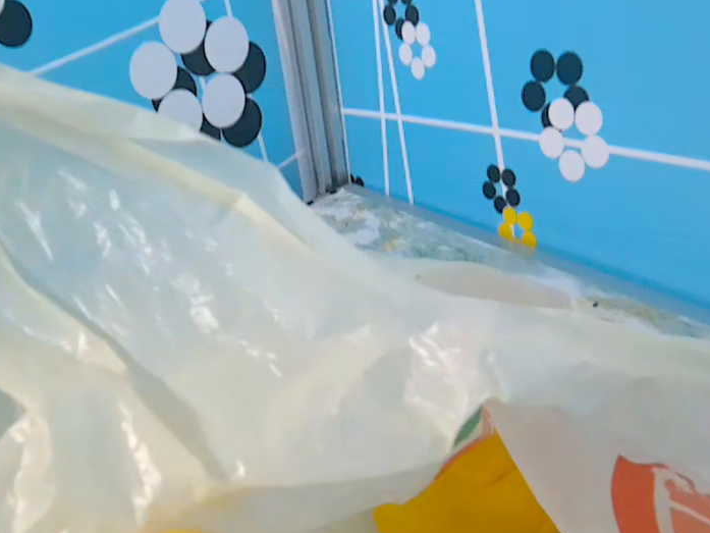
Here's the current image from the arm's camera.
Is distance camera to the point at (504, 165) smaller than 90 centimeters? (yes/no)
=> Yes.
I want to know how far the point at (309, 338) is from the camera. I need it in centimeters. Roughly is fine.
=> 12
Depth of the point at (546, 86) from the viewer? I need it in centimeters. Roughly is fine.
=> 53
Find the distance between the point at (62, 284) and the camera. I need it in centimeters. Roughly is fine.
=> 11
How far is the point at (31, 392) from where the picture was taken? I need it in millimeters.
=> 110
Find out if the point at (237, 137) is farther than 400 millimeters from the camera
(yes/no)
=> Yes.
